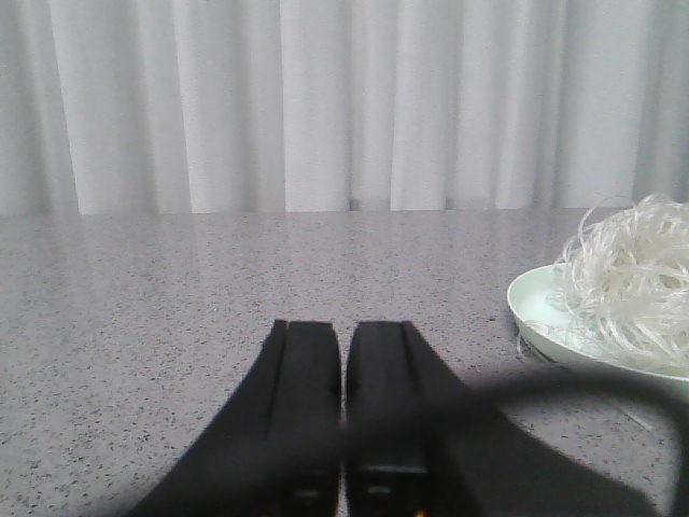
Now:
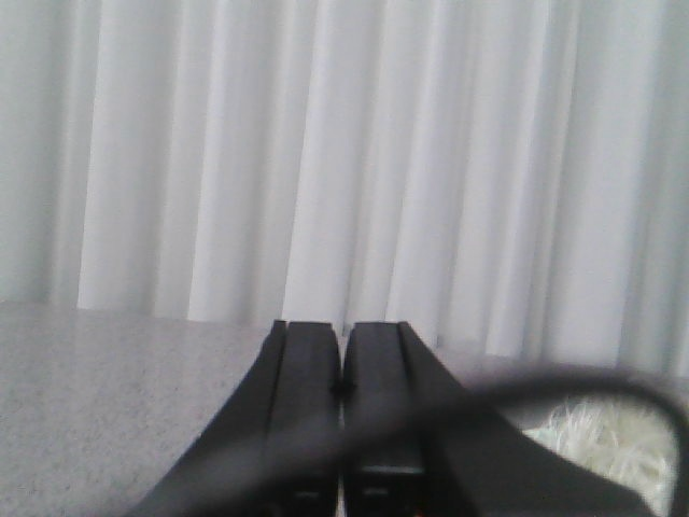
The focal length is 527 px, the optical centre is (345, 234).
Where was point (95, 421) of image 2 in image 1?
[111, 310]
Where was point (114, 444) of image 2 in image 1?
[133, 327]
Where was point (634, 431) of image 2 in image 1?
[658, 249]
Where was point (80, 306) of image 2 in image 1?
[81, 210]
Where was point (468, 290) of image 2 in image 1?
[475, 146]
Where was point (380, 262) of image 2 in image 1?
[380, 128]
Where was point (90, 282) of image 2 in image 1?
[86, 186]
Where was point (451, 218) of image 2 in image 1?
[451, 70]
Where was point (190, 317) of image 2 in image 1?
[193, 209]
